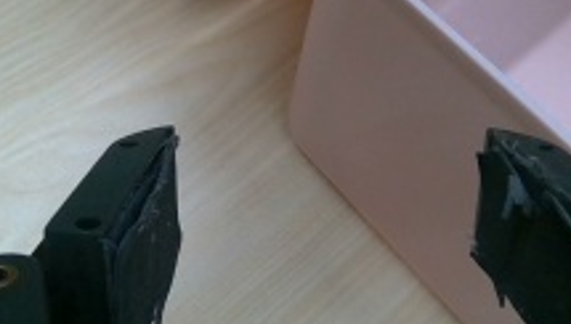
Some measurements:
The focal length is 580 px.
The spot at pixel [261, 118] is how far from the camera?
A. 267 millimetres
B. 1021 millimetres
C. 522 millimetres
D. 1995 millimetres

A.

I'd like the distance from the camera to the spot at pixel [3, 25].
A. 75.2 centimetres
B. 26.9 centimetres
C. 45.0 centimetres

B.

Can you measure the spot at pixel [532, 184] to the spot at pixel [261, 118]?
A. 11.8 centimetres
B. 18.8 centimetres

B.

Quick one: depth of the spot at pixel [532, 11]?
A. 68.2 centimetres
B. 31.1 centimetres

B.

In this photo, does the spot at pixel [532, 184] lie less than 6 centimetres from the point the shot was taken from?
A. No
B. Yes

A.

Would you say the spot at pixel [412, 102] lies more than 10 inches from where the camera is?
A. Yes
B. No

B.

